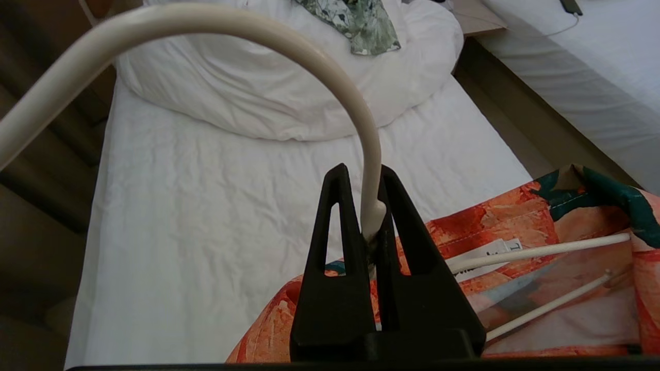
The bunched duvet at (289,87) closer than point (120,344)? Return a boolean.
false
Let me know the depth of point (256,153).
about 97.9 centimeters
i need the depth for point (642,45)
about 133.1 centimeters
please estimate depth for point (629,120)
about 122.6 centimeters
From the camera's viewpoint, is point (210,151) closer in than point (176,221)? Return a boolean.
false
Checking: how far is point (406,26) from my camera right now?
about 103.9 centimeters
